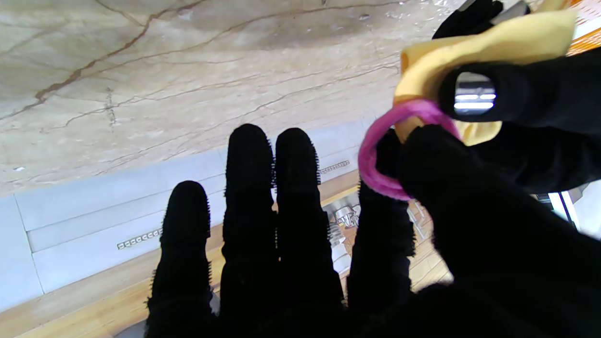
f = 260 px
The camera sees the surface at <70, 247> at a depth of 321mm.
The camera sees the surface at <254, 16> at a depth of 151mm.
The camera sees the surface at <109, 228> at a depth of 346mm.
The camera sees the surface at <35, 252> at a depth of 303mm.
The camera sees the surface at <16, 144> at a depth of 194mm.
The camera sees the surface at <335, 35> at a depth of 204mm.
